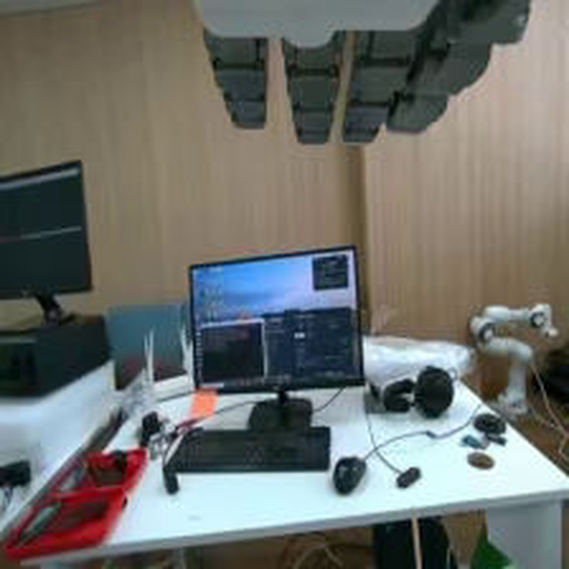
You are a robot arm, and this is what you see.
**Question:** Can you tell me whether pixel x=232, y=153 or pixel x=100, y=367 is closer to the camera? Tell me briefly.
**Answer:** The closer one is pixel x=100, y=367.

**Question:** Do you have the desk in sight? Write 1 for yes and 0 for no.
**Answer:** 1

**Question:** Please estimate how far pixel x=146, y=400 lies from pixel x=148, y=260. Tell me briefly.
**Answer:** Around 1.80 m.

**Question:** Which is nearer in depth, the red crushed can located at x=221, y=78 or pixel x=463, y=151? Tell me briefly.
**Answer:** No red crushed can in view, so I can't say.

